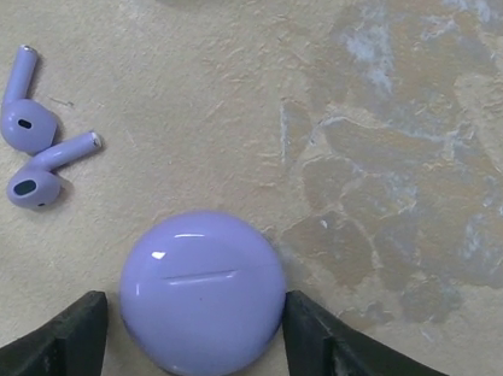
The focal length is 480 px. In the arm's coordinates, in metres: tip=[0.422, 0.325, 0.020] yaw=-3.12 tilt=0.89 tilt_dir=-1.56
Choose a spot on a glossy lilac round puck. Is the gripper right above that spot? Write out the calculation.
Glossy lilac round puck: pixel (203, 278)
Going straight down, the gripper lands at: (194, 300)
Error right in the picture ≈ 0.002 m
Error up in the picture ≈ 0.007 m
Picture right, in the arm's axes = (cos(yaw), sin(yaw)) = (cos(-3.12), sin(-3.12)) = (-1.000, -0.022)
Picture up, in the arm's axes = (-sin(yaw), cos(yaw)) = (0.022, -1.000)
Move = error right × picture right + error up × picture up = 0.002 × (-1.000, -0.022) + 0.007 × (0.022, -1.000) = (-0.002, -0.007) m
New position = tip + move = (0.422, 0.325) + (-0.002, -0.007) = (0.420, 0.318) m
Distance to move = √((-0.002)² + (-0.007)²) = 0.007 m
Lined up (within 0.02 m)? 0.007 < 0.02, so yes
